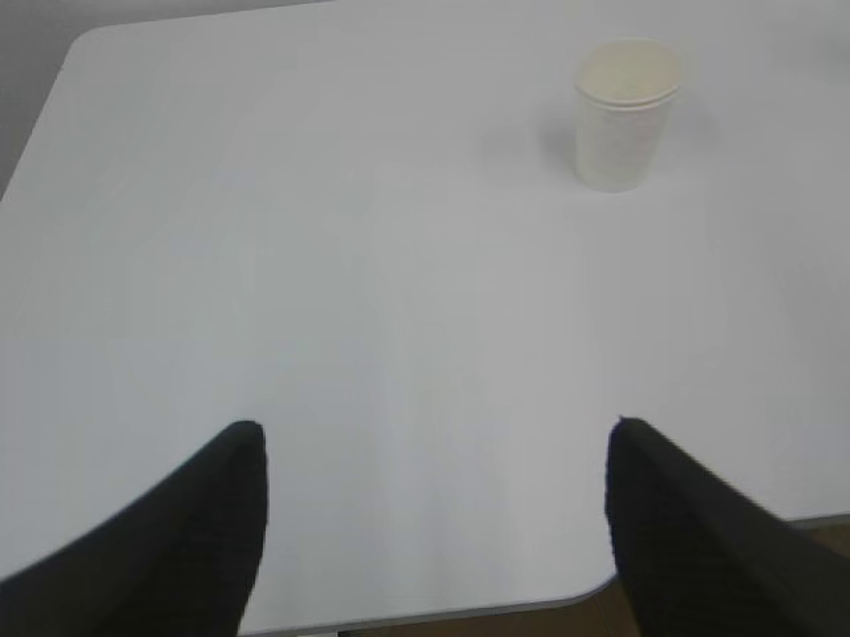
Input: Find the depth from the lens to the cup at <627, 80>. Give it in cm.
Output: 44.1 centimeters
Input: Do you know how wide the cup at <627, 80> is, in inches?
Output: 2.2 inches
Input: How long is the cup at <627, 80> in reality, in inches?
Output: 4.0 inches
